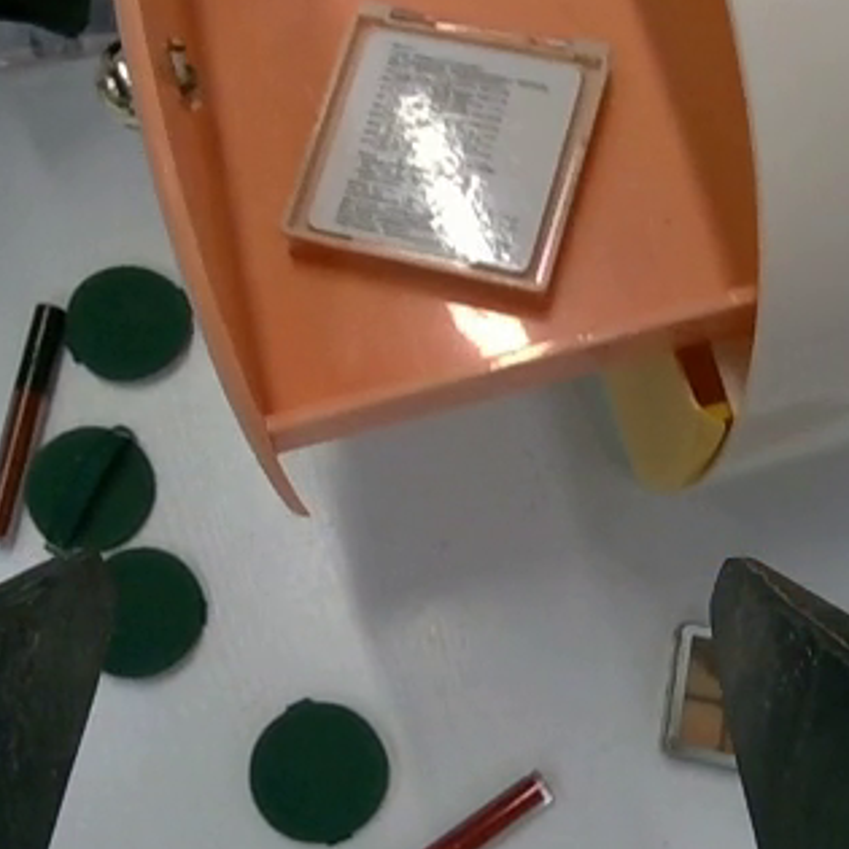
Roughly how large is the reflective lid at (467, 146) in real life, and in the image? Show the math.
True span ≈ 7.0 cm
Edges: (321, 113), (581, 173)
Apparent span = √((581 - 321)² + (173 - 113)²) = 267 px
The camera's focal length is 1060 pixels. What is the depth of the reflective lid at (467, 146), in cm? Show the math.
Distance from the camera = focal length × true span / apparent span = 1060 × 7.0 / 267 = 27.8 cm
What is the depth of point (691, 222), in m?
0.269
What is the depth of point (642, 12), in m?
0.285
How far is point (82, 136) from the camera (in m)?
0.481
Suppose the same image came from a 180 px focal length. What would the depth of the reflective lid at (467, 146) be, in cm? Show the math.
Distance from the camera = focal length × true span / apparent span = 180 × 7.0 / 267 = 4.7 cm
